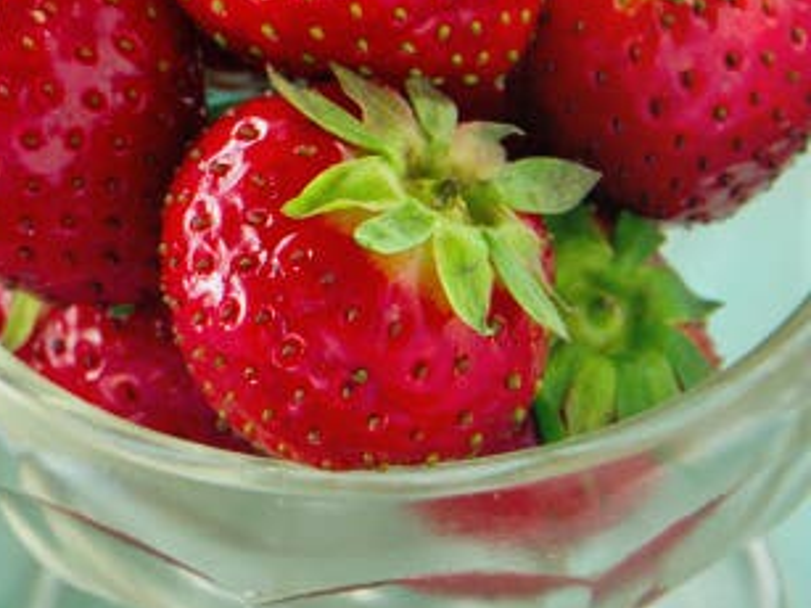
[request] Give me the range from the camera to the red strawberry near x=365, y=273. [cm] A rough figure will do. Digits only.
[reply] 40
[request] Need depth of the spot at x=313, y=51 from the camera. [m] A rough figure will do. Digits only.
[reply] 0.42
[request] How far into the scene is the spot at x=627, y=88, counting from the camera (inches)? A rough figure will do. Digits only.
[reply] 17
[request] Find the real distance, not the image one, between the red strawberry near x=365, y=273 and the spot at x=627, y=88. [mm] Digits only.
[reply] 35
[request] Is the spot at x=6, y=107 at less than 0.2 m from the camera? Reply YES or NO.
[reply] NO
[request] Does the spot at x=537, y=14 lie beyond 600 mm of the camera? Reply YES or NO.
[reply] NO
